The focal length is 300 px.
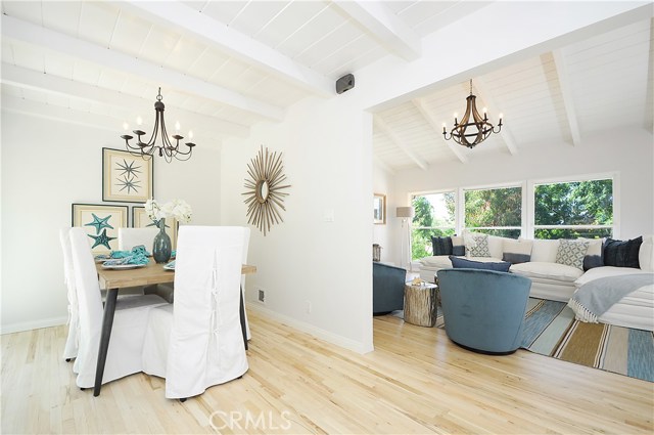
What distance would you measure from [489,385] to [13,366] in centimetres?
341

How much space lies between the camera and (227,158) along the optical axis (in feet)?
14.7

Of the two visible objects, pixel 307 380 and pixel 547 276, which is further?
pixel 547 276

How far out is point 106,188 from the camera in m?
3.59

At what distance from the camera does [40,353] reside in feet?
8.16

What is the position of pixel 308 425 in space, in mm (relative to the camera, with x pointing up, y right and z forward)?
(-1106, -101, 1619)

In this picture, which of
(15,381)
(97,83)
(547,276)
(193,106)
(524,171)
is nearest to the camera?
(15,381)

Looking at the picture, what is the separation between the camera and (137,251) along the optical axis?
2.59 m

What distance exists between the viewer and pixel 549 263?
4.62m

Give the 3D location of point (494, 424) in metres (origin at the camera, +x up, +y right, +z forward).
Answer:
(-1.11, 0.90, 1.63)

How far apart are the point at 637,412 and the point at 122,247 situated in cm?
420

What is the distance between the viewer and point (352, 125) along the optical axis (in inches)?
107

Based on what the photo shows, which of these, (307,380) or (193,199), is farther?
(193,199)

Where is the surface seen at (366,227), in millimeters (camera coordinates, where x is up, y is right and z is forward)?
(-87, 336, 2596)

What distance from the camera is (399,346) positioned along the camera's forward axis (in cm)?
270

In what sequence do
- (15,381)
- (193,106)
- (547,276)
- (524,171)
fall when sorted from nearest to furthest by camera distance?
(15,381) → (193,106) → (547,276) → (524,171)

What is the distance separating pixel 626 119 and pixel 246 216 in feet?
18.5

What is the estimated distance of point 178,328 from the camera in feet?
6.05

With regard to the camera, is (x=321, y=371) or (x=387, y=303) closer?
(x=321, y=371)

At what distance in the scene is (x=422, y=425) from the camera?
1.62m

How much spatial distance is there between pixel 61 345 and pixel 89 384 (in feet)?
3.67

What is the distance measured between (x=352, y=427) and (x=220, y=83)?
292cm

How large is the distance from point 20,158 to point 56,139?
36 cm
